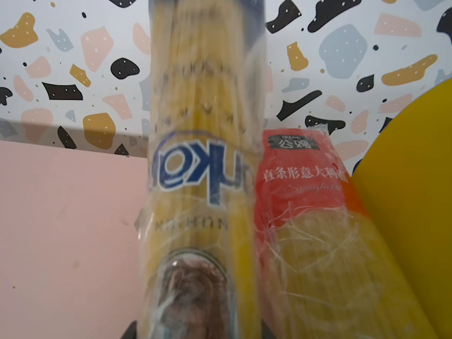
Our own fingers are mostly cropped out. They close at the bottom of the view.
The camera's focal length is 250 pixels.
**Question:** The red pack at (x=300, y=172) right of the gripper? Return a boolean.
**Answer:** true

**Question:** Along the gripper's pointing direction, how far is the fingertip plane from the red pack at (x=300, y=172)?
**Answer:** 0.106 m

